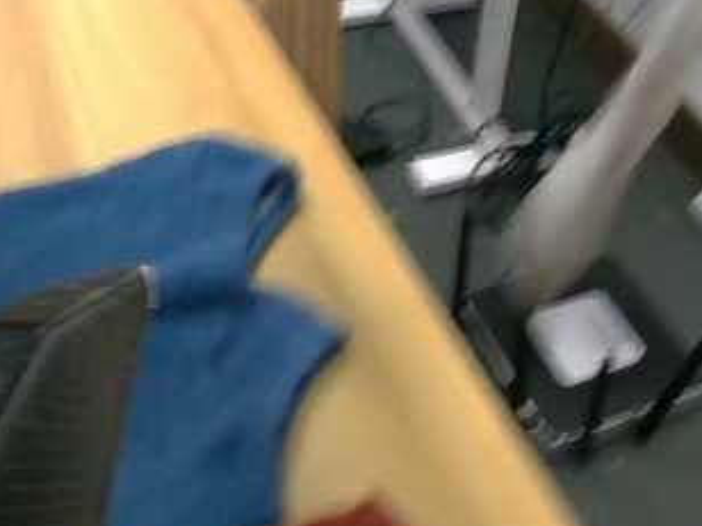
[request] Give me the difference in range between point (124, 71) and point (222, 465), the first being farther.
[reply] 0.156 metres
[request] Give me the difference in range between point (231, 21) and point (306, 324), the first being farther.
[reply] 0.148 metres
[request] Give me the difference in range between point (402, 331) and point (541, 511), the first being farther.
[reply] 0.050 metres
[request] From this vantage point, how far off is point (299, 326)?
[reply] 0.321 metres
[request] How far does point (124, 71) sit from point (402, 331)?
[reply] 0.209 metres
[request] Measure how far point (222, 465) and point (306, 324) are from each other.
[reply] 0.061 metres
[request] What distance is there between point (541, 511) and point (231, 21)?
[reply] 0.306 metres
